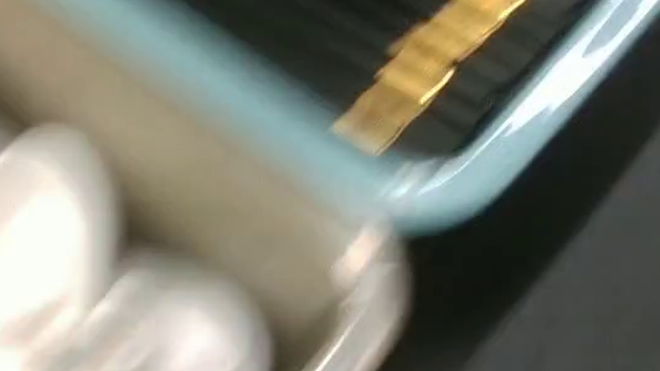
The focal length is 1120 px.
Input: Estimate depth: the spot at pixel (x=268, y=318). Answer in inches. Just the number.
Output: 11.8
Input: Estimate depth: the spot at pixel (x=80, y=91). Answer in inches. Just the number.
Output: 12.9
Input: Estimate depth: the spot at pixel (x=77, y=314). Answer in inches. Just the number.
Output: 12.3
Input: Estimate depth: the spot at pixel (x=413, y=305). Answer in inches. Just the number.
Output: 14.8
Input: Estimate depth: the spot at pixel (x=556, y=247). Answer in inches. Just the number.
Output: 15.2
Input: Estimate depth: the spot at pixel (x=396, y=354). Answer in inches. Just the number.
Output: 14.6
